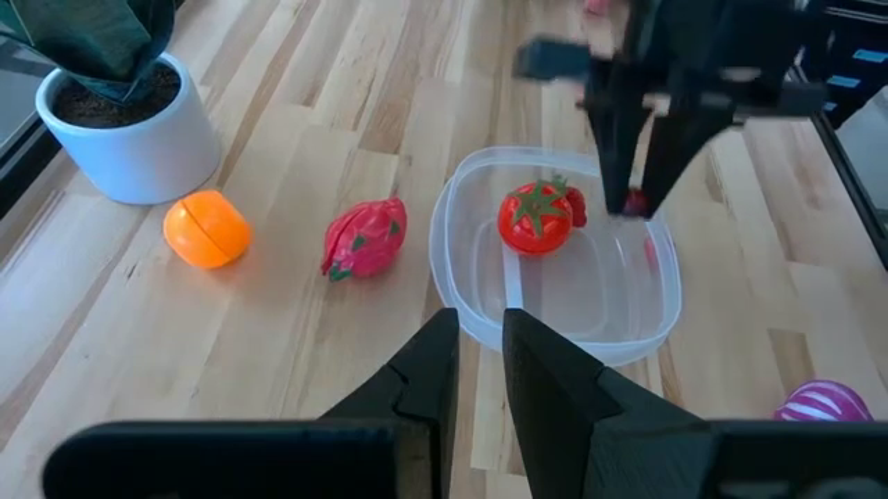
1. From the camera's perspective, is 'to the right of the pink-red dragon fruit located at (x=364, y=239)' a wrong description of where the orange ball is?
yes
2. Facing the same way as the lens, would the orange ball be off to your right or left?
left
